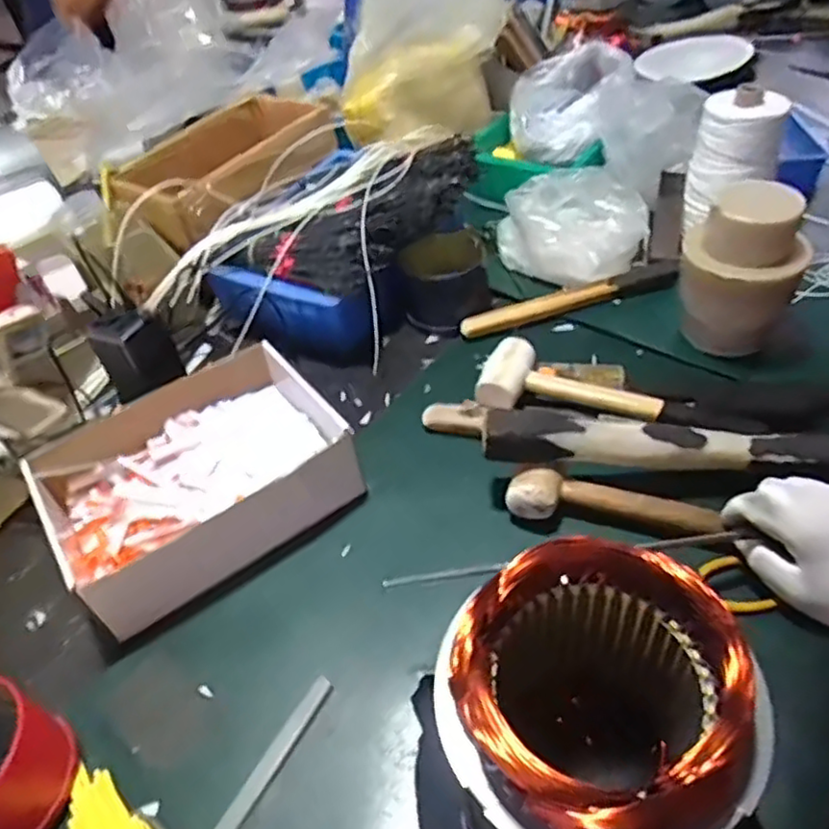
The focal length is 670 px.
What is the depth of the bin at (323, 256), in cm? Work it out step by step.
Edge pixels: (221, 314), (476, 165)
Real size ~ 35.0 cm
Size in pixels = sqrt((476 - 221)**2 + (314 - 165)**2) = 295 px
Depth = focal length * real size / size in pixels = 670 * 35.0 / 295 = 79.5 cm
